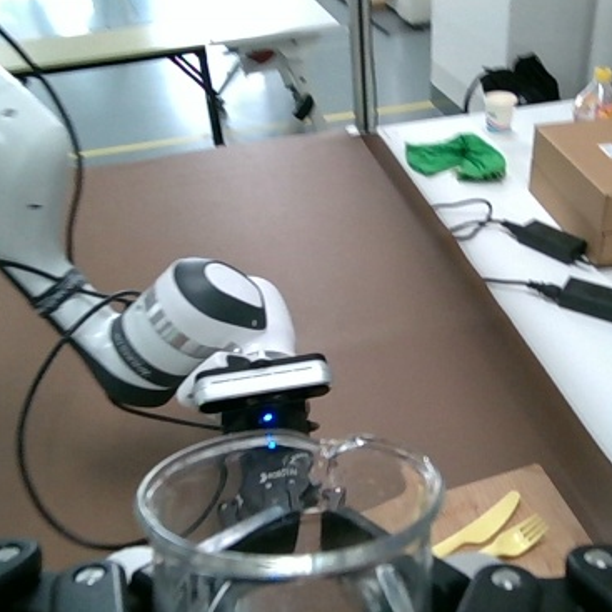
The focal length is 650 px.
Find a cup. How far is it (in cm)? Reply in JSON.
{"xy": [289, 537], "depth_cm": 13.2}
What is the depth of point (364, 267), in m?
1.055
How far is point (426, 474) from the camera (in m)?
0.131
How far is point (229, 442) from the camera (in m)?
0.147
